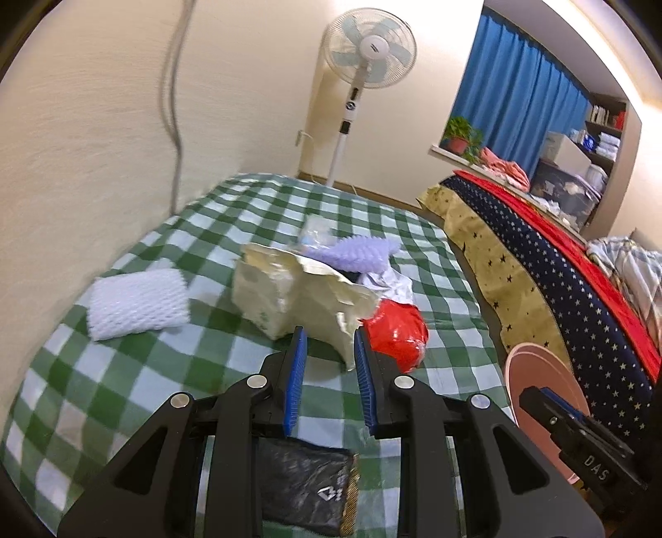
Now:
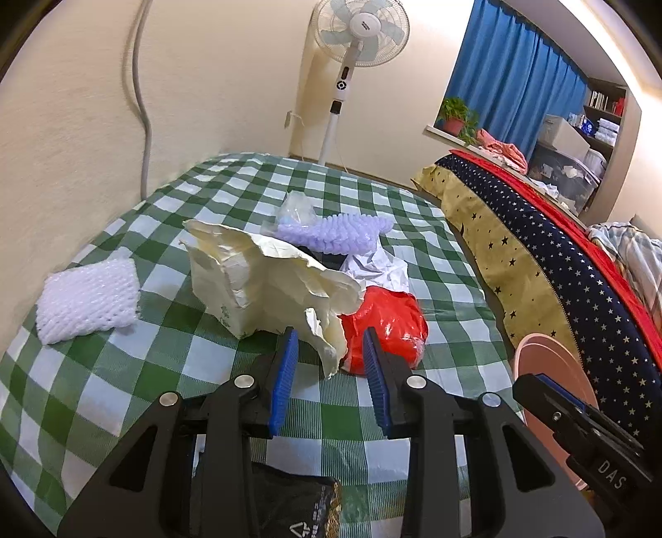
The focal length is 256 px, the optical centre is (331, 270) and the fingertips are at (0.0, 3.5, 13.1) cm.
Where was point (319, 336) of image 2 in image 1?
[347, 334]
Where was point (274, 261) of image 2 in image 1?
[312, 277]
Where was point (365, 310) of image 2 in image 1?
[377, 317]
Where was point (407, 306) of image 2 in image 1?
[412, 315]
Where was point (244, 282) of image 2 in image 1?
[286, 292]
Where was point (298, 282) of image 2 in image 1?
[330, 293]
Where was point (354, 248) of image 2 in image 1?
[369, 267]
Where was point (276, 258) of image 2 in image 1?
[315, 274]
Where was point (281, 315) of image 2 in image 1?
[309, 320]
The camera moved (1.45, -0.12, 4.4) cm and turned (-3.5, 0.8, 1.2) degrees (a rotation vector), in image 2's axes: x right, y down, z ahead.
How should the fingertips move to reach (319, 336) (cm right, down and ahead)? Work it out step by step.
In image 1: (347, 334)
Lens distortion: small
With the camera's turn undone = (347, 334) rotated by (3.5, -0.8, -1.2) degrees = (344, 317)
Shift in x = 344 - 319 = 25 px
Pixels from centre = 344 - 331 = 13 px
Depth = (focal length * move right - pixels from centre * move ahead) / shift = (256 * 1.45 - 13 * 4.4) / 25 = (371.2 - 57.2) / 25 = 314 / 25 = 12.6 cm
Right of the camera ~ -0.6 cm
Down from the camera ~ 3.4 cm
From the fingertips = (right, down, depth) - fingertips = (-0.6, 3.4, 12.6) - (0.0, 3.5, 13.1) = (-0.6, -0.1, -0.5) cm
Would closing now pinch that exact spot? yes
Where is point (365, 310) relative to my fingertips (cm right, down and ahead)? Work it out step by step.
In image 1: (377, 317)
Lens distortion: too large to triangulate
Depth ~ 18.4 cm
Right of the camera = (x - centre x) * depth / focal length = (365 - 331) * 18.4 / 256 = 2.4 cm
Down from the camera = (y - centre y) * depth / focal length = (310 - 270) * 18.4 / 256 = 2.9 cm
From the fingertips = (right, down, depth) - fingertips = (2.4, 2.9, 18.4) - (0.0, 3.5, 13.1) = (2.4, -0.6, 5.3) cm
Would closing now pinch that exact spot? no
